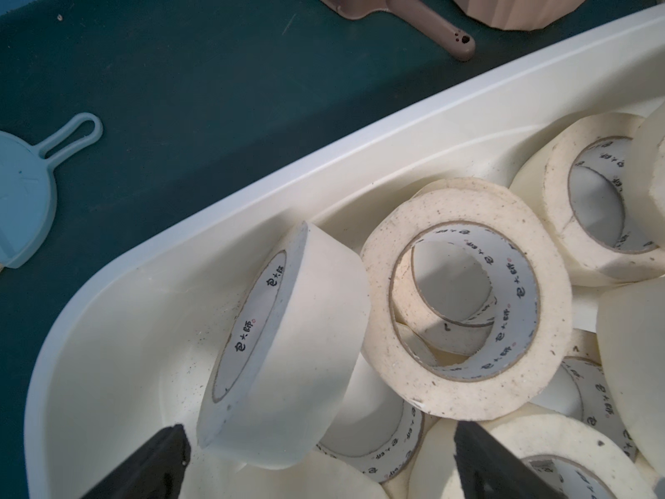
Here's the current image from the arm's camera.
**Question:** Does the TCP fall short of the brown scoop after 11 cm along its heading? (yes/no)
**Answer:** yes

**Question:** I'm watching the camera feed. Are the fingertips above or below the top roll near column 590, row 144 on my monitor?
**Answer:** below

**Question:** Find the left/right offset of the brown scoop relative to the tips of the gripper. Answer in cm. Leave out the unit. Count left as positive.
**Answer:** -11.4

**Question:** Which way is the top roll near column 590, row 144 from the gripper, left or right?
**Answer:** right

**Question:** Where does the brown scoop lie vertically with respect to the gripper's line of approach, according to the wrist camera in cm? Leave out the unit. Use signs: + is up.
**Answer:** +14.0

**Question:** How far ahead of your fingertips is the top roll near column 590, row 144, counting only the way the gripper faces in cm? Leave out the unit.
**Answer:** 15.1

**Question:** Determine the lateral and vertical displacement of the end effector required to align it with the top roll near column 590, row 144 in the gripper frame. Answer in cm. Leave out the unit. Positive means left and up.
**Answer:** [-19.3, +6.8]

